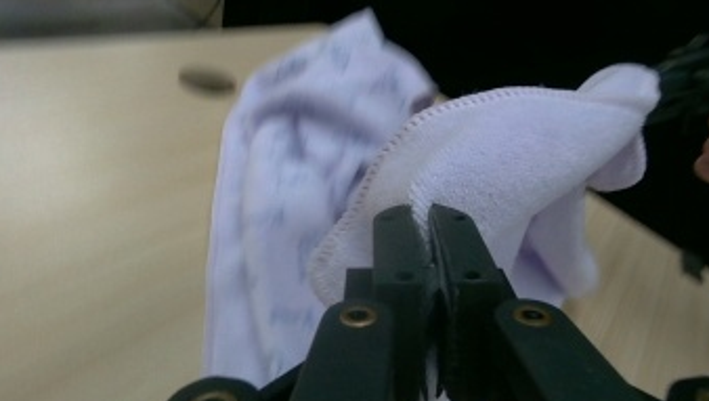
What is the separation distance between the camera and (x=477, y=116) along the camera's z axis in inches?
5.92

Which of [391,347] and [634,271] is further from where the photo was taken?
[634,271]

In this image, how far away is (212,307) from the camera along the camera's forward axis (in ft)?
0.786

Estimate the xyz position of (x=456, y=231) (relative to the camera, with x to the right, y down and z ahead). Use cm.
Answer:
(2.1, 0.7, 9.4)

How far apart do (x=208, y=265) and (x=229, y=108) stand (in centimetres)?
17.6

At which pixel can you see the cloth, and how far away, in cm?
(498, 152), 14.4 cm

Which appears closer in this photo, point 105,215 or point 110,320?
point 110,320

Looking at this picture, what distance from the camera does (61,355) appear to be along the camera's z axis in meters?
0.200

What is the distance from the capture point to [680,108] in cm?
22.3

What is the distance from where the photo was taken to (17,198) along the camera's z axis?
25.8 centimetres

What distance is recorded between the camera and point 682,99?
0.223 meters

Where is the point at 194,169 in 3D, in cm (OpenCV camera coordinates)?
(-11.0, -2.1, 31.9)

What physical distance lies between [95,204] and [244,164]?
9.2cm

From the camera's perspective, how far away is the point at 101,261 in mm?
242

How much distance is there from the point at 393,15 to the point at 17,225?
3.099ft

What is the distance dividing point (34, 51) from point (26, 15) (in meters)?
1.453

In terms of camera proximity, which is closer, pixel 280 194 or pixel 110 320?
pixel 110 320

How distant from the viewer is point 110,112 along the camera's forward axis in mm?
340
